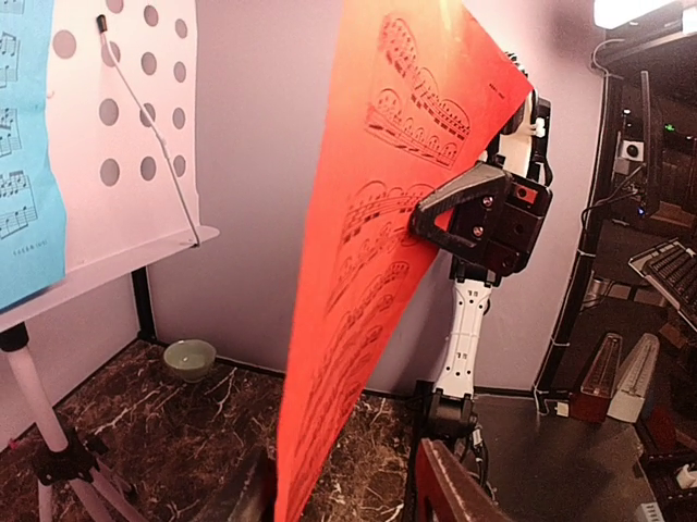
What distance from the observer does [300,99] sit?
67.5 cm

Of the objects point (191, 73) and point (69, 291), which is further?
point (191, 73)

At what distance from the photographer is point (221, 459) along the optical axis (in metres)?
0.56

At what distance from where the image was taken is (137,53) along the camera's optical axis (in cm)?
22.4

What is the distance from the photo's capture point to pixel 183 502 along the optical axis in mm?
465

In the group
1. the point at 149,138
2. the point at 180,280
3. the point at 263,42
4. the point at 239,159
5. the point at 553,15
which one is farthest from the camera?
the point at 180,280

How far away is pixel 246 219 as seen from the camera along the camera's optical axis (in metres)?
0.79

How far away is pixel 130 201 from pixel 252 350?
2.320 ft

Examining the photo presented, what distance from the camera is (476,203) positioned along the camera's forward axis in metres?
0.22

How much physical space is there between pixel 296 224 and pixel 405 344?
347mm

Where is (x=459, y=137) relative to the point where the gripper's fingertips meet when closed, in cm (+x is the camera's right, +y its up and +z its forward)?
(5.9, 11.8, 8.5)

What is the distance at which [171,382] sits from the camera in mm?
740

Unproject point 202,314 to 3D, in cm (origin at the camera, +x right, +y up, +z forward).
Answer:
(-34.8, -13.3, 89.9)

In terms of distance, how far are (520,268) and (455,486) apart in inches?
8.03

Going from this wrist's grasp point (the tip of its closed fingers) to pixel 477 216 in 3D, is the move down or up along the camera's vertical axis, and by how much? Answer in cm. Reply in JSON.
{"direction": "up", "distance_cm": 8.3}

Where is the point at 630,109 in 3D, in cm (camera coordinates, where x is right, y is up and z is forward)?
(53.2, 28.1, 49.9)

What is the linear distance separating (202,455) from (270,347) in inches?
13.72

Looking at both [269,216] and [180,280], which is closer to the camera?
[269,216]

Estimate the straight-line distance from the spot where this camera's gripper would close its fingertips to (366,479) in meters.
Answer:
0.56

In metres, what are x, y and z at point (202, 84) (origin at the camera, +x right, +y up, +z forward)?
(-0.296, 0.384, 0.706)

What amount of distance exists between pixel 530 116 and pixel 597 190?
469 millimetres

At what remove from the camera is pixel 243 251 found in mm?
813

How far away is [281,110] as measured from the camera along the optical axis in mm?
689

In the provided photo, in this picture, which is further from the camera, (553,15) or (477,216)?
(553,15)

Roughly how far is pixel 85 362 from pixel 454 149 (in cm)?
88.4

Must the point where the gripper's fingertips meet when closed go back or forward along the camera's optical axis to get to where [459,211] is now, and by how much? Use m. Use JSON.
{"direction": "forward", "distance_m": 0.140}

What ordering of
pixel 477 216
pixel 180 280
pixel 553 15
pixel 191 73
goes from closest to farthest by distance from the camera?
pixel 477 216 → pixel 191 73 → pixel 553 15 → pixel 180 280
